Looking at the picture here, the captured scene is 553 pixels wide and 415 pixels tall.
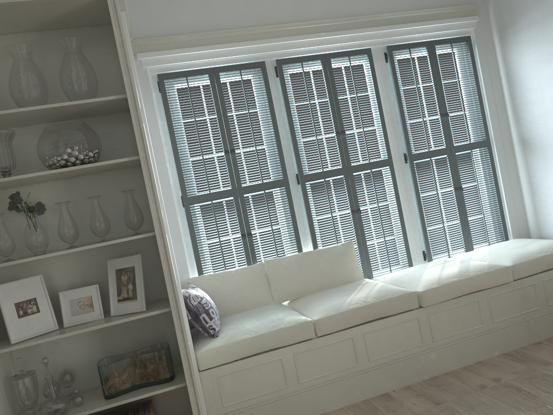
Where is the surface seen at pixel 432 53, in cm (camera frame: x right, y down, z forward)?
(139, -138, 428)

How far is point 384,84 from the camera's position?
13.8 ft

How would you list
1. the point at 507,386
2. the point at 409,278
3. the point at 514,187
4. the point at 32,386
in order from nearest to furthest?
the point at 32,386
the point at 507,386
the point at 409,278
the point at 514,187

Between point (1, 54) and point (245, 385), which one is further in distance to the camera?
point (245, 385)

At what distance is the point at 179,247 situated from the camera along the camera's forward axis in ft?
12.1

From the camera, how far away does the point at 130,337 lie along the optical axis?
2.79 metres

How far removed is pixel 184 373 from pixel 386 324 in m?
1.45

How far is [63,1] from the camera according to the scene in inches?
95.8

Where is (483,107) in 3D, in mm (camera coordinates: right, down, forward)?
(1902, -920, 4398)

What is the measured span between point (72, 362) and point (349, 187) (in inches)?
96.2

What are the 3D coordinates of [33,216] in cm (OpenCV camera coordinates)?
(-128, 5, 252)

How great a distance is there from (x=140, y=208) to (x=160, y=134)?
1.15 m

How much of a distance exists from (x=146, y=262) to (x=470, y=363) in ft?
7.78

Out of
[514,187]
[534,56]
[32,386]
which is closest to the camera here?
[32,386]

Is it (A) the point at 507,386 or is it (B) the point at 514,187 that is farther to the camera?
(B) the point at 514,187

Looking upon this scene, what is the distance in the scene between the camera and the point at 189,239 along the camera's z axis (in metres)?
3.73

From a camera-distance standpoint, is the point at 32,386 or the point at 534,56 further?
the point at 534,56

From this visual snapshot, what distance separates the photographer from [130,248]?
2.80 metres

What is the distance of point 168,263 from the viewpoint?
8.18 feet

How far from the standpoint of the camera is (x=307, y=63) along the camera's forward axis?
4.04 metres

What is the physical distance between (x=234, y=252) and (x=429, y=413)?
1834 millimetres

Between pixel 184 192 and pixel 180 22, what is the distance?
132cm

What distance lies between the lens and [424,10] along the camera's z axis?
4.24 m
